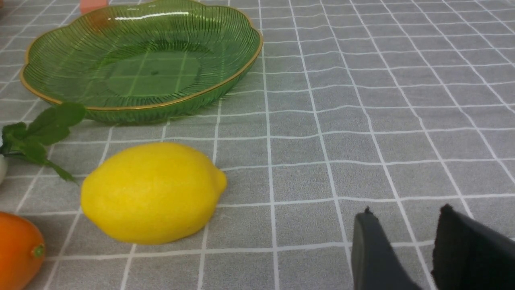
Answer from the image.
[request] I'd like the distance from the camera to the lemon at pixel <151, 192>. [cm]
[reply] approx. 21.5 cm
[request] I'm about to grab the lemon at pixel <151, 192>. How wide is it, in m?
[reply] approx. 0.086 m
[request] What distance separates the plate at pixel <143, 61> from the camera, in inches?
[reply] approx. 17.3 in
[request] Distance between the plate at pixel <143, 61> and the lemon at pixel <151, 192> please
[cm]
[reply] approx. 27.1 cm
